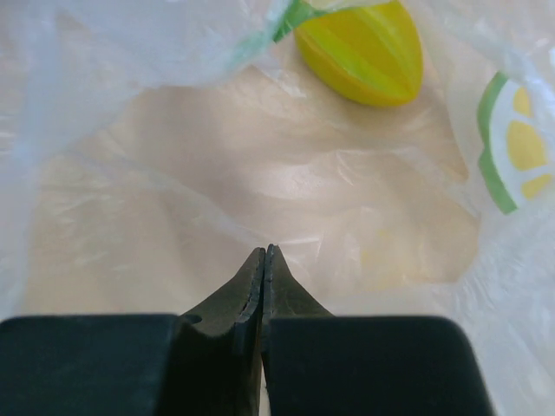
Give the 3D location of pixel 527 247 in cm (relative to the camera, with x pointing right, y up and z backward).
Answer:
(16.3, -2.4, -22.2)

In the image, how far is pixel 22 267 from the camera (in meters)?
0.224

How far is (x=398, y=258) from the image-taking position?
8.96 inches

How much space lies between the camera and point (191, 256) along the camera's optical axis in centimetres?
23.0

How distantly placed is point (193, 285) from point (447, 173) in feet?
0.625

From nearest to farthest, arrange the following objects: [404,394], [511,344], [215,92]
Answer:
[404,394]
[511,344]
[215,92]

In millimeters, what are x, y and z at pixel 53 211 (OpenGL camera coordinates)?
(-158, 0, -238)

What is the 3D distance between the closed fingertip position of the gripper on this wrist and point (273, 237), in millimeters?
82

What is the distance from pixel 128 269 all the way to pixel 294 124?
15.3 centimetres

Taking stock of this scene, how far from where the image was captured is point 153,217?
23.7 centimetres

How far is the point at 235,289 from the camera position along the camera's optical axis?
0.312 ft

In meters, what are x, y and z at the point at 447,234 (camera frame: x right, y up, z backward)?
(0.114, -0.016, -0.232)

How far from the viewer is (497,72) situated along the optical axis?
0.249 metres

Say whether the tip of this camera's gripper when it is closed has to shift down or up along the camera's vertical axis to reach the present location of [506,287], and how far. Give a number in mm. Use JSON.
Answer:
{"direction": "down", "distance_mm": 30}

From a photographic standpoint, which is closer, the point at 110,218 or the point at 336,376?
the point at 336,376

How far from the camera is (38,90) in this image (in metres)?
0.255

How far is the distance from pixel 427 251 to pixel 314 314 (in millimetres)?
178

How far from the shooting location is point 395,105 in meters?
0.245

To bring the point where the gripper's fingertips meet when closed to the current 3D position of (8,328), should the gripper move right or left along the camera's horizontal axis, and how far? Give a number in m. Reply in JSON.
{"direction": "left", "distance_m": 0.022}

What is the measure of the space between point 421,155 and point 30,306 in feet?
0.918

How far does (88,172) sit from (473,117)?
0.924ft

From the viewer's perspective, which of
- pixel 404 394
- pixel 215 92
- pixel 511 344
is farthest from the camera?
pixel 215 92

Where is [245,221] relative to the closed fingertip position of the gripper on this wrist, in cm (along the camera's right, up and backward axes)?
(-1.7, 1.2, -8.5)

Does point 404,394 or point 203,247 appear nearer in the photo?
point 404,394

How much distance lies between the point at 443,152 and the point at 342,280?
117mm

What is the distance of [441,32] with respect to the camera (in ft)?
0.854

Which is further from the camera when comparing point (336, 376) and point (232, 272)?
point (232, 272)
